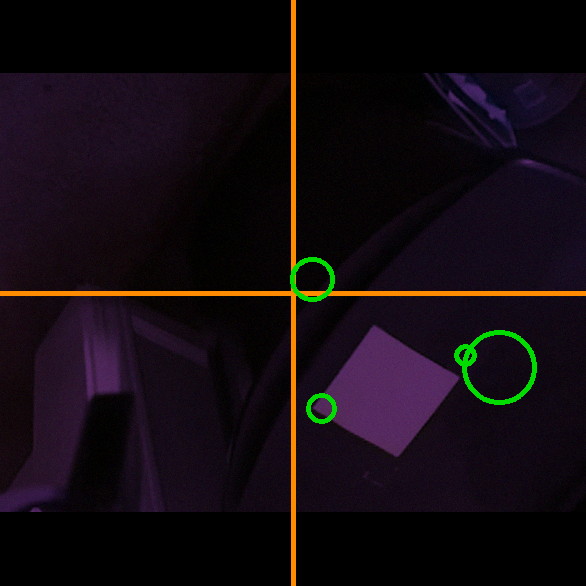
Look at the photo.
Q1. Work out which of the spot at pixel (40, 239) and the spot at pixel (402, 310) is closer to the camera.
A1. The spot at pixel (402, 310), by the look of it.

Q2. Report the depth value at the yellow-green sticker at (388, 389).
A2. Its depth is about 70.3 cm.

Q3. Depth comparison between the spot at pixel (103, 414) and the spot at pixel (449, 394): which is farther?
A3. Probably the spot at pixel (449, 394).

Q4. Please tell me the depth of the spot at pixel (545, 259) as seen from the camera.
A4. That's 68.5 cm.

